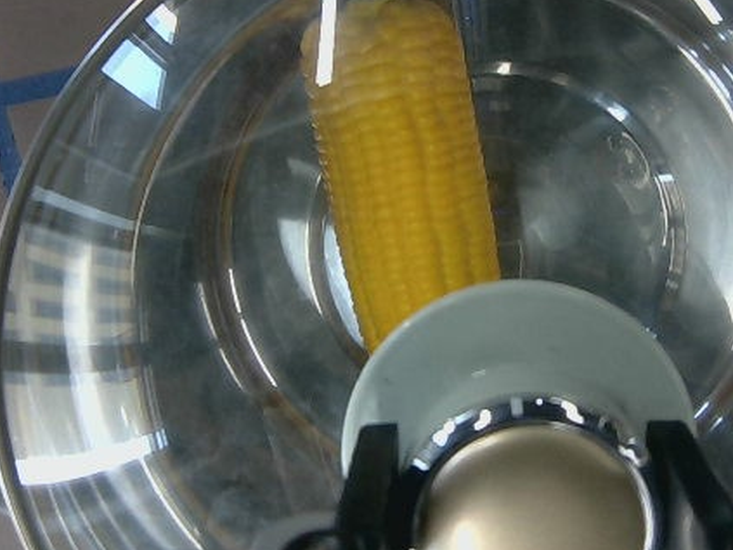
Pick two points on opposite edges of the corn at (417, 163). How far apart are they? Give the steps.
Physical span ≈ 4.8 cm
Endpoints: (324, 181), (483, 152)
Span in pixels = √((483 - 324)² + (181 - 152)²) = 162 px
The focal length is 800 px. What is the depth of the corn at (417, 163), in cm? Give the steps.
Distance from the camera = focal length × physical span / span in pixels = 800 × 4.8 / 162 = 23.7 cm
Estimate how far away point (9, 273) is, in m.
0.187
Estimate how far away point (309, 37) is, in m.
0.218
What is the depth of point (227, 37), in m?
0.196
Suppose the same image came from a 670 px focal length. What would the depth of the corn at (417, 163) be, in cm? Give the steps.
Distance from the camera = focal length × physical span / span in pixels = 670 × 4.8 / 162 = 19.9 cm
